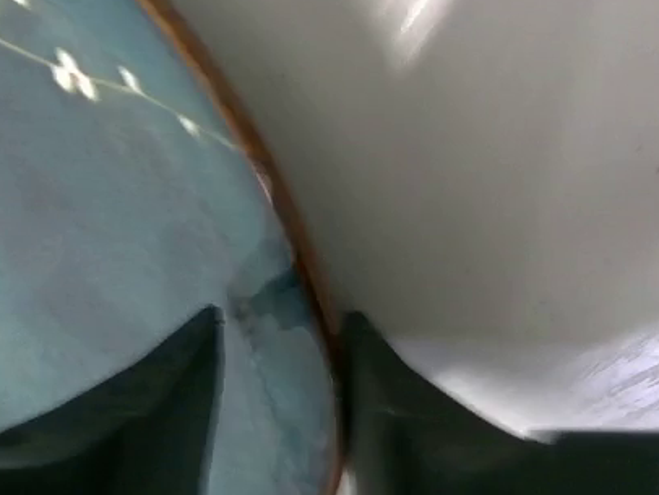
farther object (point [632, 65] | point [125, 229]): point [125, 229]
3D distance between point [426, 469] and point [106, 461] (cm): 3.3
point [106, 461] z distance from camera (cm): 6.6
point [426, 469] camera distance (cm): 6.1
point [172, 215] ↔ point [125, 229] distance (cm): 1.8
